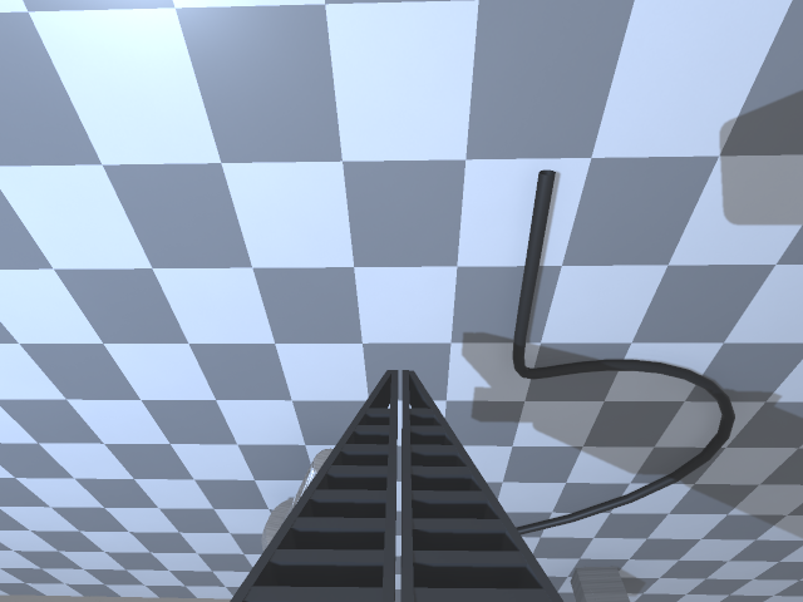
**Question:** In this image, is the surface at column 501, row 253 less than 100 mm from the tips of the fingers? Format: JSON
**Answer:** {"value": true}

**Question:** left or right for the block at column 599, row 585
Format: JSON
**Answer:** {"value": "right"}

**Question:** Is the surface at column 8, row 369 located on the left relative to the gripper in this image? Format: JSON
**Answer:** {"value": true}

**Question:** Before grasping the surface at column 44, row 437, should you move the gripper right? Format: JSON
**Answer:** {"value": false}

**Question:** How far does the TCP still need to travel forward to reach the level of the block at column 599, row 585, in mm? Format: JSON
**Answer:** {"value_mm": 44}

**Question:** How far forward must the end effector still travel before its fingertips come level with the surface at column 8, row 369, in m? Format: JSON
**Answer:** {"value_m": 0.048}

